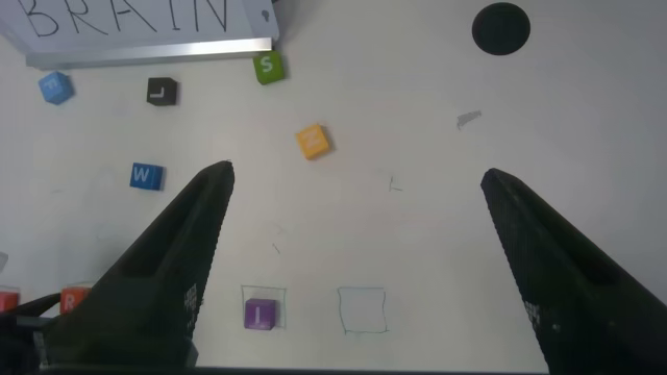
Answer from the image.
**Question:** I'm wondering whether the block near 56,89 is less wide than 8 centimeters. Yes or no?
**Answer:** yes

